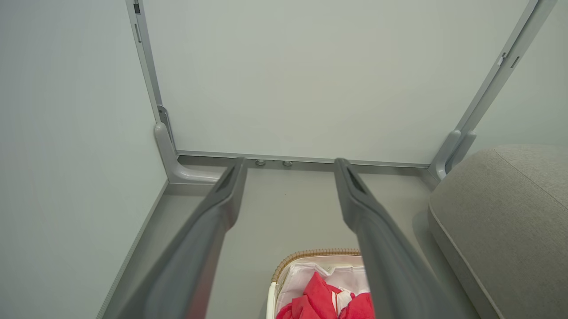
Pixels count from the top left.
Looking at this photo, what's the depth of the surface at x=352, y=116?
roughly 26.9 inches

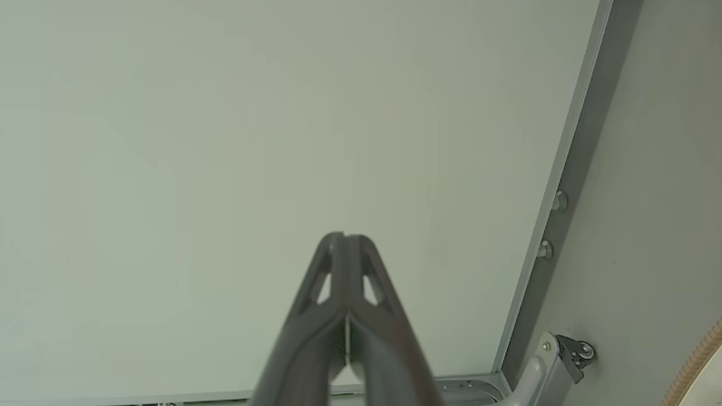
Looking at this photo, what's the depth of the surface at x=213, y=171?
roughly 25.7 inches

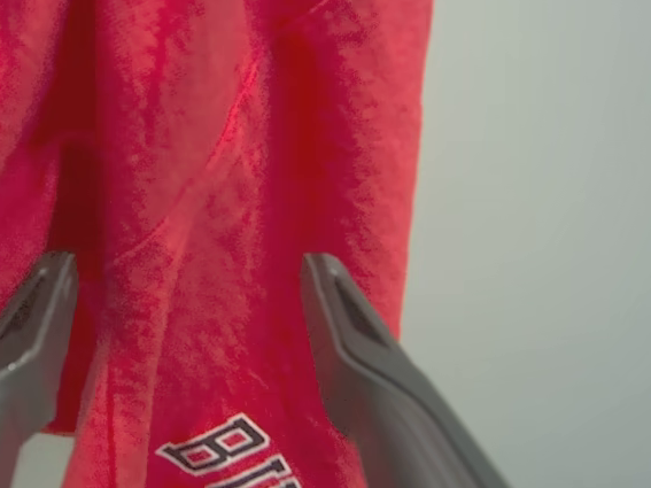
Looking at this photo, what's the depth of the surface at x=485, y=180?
roughly 23.0 inches

